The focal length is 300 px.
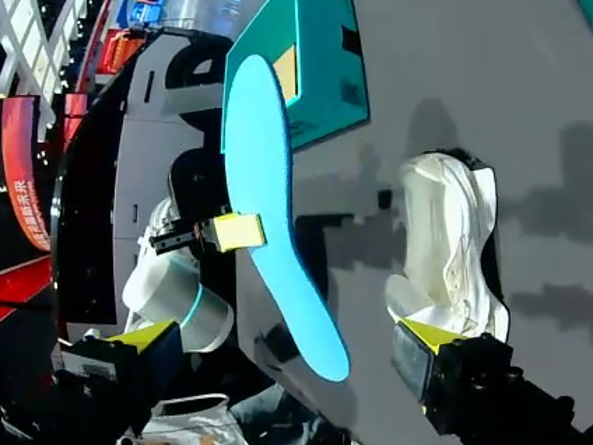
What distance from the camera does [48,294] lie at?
4.565 meters

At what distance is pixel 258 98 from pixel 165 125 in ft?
8.616

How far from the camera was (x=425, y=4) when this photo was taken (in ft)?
1.127

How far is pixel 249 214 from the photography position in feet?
0.706

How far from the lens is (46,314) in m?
4.448

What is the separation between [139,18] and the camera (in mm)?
4803

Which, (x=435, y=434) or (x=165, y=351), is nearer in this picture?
(x=165, y=351)

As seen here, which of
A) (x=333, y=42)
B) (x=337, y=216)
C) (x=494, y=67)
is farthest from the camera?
(x=337, y=216)

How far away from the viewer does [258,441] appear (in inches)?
41.84

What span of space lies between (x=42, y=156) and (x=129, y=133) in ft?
14.624

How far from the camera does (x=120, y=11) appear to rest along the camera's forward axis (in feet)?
15.163

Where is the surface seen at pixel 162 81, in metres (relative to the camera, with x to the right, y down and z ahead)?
(-1.245, -1.319, 2.363)

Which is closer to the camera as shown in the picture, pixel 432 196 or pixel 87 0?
pixel 432 196

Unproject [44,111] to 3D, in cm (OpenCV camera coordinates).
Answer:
(-545.4, -240.5, 435.6)

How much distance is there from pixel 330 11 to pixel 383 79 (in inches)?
6.62

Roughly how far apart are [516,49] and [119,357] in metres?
0.440

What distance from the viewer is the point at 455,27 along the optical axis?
310mm
